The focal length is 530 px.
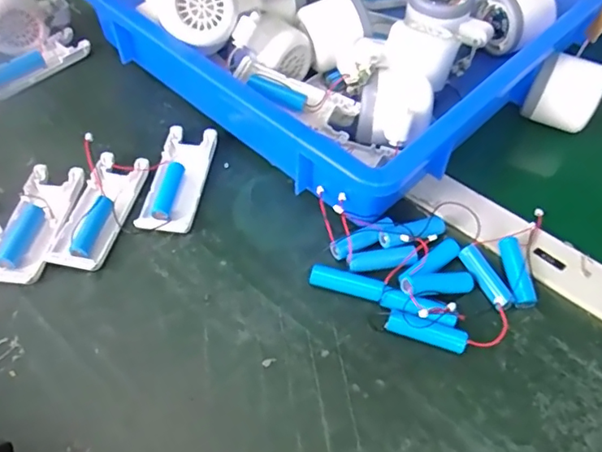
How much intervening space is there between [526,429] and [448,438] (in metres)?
0.048

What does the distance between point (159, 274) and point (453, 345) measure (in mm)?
206

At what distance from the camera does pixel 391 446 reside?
12.19 inches

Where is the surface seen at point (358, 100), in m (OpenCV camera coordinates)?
(0.045, -0.097, 0.409)

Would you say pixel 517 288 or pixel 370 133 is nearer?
pixel 517 288

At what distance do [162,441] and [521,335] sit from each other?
23.8 centimetres

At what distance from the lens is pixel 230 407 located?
31.9cm

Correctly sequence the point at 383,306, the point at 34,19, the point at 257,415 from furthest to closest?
1. the point at 34,19
2. the point at 383,306
3. the point at 257,415

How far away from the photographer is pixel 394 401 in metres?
0.325

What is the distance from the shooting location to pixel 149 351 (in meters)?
0.338

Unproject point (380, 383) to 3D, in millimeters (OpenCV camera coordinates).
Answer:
(50, 99, 331)

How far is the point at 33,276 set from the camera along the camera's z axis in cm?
36.7

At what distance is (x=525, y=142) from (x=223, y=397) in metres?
0.350

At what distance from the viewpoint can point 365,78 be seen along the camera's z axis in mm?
399

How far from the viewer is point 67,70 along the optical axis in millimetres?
502

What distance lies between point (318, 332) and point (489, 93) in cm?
21.0

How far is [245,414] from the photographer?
0.317m

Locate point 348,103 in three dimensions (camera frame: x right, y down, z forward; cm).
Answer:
(3.7, -9.6, 41.2)

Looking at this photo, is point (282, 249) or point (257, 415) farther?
point (282, 249)

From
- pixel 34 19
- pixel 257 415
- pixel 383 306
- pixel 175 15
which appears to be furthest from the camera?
pixel 34 19

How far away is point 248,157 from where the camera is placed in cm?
44.5

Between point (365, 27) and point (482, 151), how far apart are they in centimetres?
15.4

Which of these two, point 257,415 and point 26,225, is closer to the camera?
point 257,415
